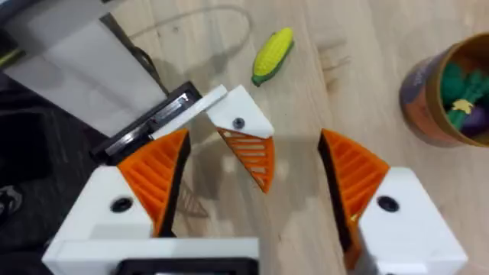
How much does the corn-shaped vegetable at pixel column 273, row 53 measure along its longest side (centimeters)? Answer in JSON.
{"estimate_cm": 9.6}

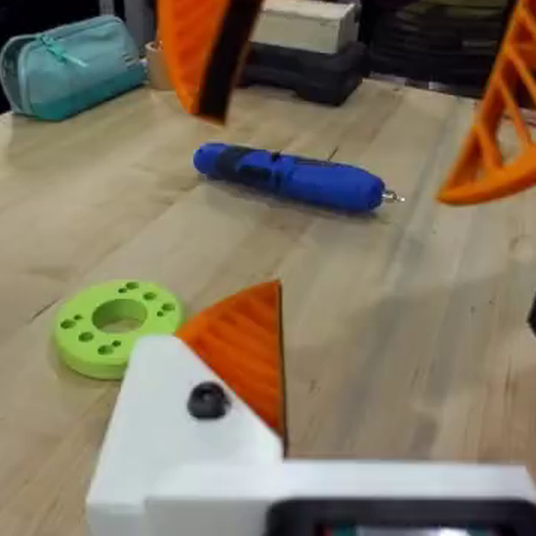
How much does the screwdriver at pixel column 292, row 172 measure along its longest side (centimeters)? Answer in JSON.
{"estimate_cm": 23.0}

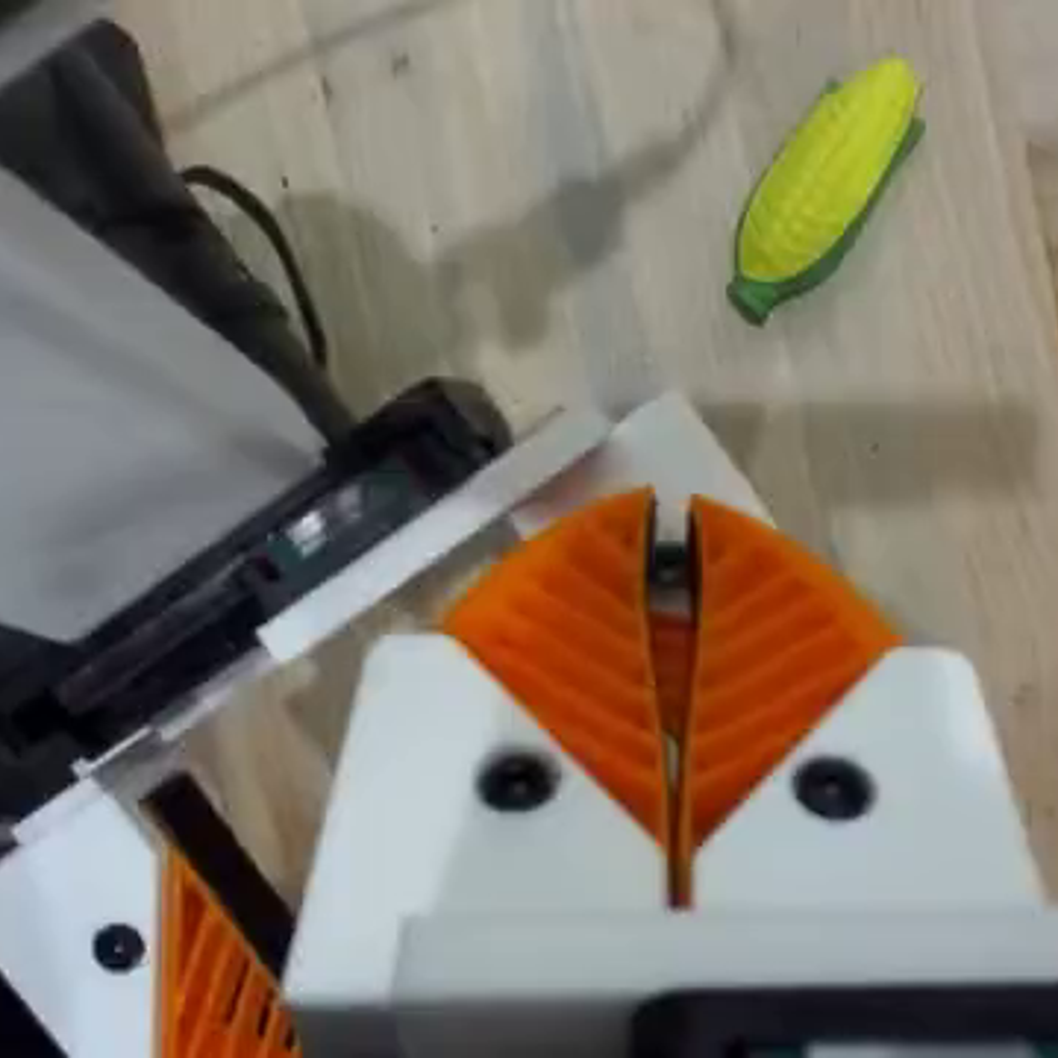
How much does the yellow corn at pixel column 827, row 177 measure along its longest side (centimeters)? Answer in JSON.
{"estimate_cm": 9.4}

